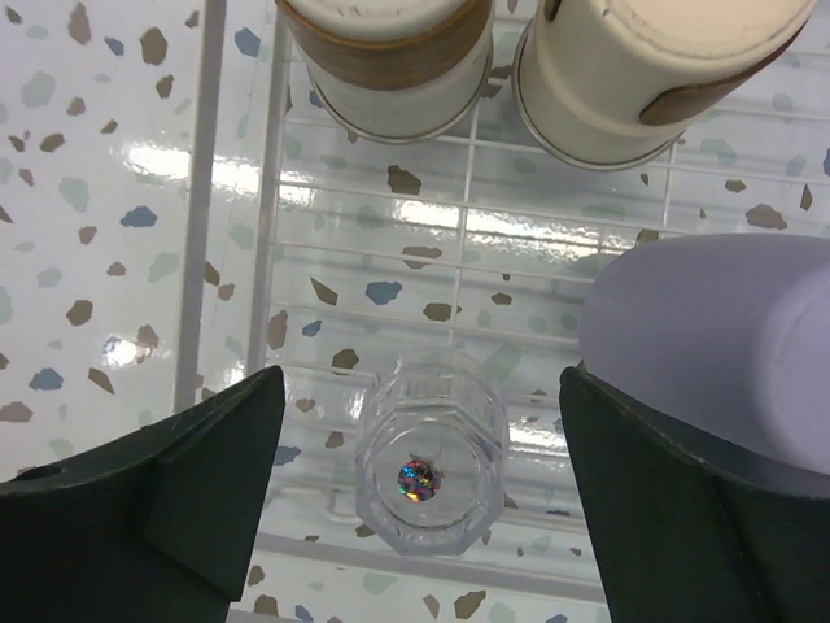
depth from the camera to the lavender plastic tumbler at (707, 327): 12.8 cm.
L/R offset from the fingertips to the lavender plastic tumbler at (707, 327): Right 7.3 cm.
